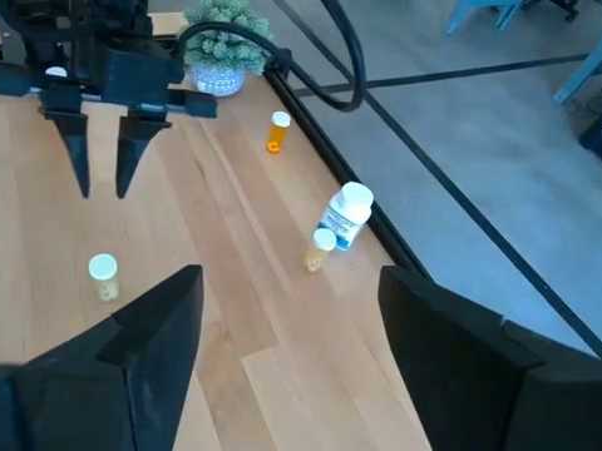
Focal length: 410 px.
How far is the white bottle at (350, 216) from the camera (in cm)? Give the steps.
Physical size ≈ 4.9 cm
Endpoints: (330, 203), (363, 225)
Size in pixels = √((363 − 330)² + (225 − 203)²) = 40 px
Depth = focal length × physical size ÷ size in pixels = 410 × 4.9 ÷ 40 = 50.2 cm
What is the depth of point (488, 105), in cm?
240.1
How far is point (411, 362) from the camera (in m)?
0.091
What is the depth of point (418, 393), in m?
0.089
